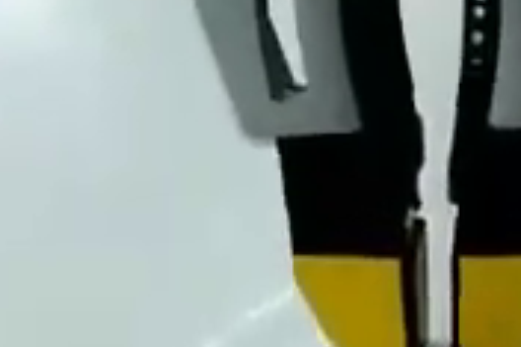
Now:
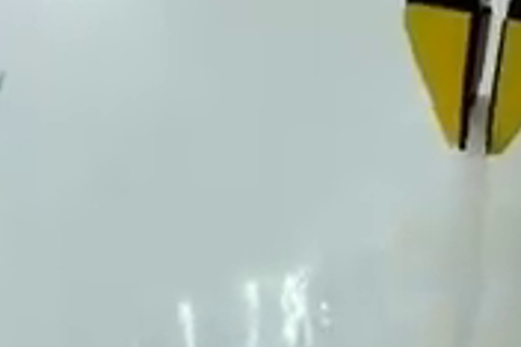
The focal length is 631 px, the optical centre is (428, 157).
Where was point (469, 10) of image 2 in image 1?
moved
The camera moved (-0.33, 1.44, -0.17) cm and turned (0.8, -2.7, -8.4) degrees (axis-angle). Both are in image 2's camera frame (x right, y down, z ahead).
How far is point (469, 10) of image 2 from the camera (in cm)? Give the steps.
Match in image 1: it moved, so can't triangulate
Depth by eye ~ 17.4 cm
